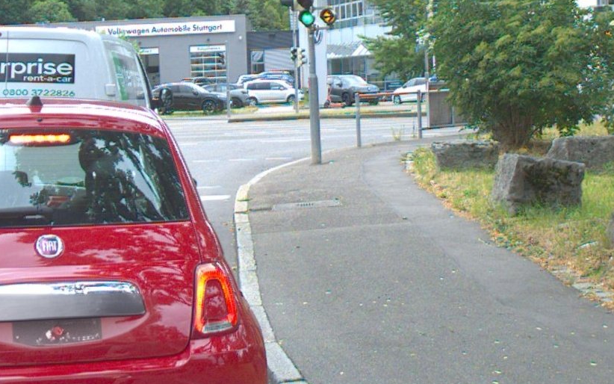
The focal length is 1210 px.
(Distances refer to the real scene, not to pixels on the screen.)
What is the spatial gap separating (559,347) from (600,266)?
2.37 m

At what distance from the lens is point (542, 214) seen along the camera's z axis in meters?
11.1

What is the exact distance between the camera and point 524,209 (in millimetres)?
11269

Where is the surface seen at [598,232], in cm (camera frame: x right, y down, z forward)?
(235, 31, 993)

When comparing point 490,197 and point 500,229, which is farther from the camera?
point 490,197

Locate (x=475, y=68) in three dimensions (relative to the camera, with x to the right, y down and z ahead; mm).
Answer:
(2552, -1790, 18440)

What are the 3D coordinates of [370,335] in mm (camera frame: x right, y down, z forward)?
(375, 804, 7266)

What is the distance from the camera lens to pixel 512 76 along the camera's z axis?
705 inches

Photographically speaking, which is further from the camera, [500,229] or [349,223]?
[349,223]

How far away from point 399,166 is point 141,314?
13.7 m

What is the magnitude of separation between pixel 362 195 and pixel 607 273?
5.54m

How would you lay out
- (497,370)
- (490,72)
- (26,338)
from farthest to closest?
(490,72)
(497,370)
(26,338)

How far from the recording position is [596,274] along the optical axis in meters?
8.77

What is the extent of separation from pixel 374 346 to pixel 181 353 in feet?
9.64

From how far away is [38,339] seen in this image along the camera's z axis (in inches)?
156

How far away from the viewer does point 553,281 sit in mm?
8679

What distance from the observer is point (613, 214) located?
10.5 meters

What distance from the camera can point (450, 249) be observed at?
10.1 metres

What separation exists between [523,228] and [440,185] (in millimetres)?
4099

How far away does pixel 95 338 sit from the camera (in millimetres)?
4004

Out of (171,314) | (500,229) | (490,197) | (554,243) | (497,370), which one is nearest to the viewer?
(171,314)

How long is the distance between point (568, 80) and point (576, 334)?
36.3 ft

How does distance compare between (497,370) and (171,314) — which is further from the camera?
(497,370)
